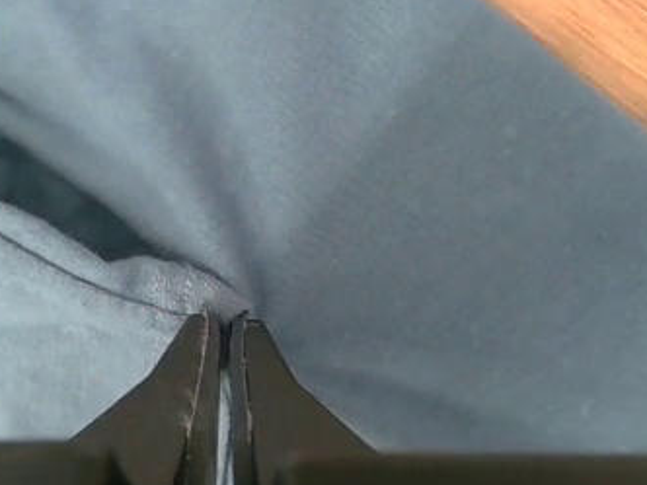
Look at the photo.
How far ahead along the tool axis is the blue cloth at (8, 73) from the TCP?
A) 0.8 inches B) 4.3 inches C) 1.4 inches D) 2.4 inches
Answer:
D)
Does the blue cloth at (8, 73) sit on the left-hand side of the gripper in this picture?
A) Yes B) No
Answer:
A)
